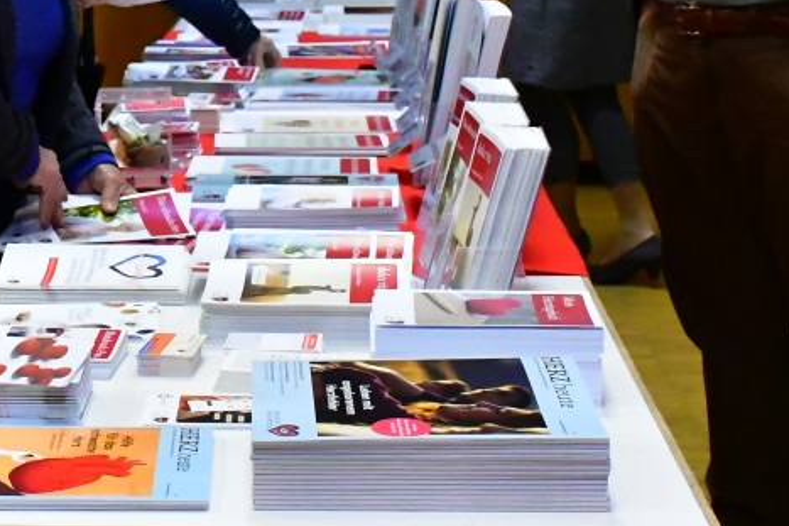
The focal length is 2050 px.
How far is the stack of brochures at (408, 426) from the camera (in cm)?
164.9
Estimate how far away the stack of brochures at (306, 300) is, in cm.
218.2
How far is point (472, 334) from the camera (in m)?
2.020
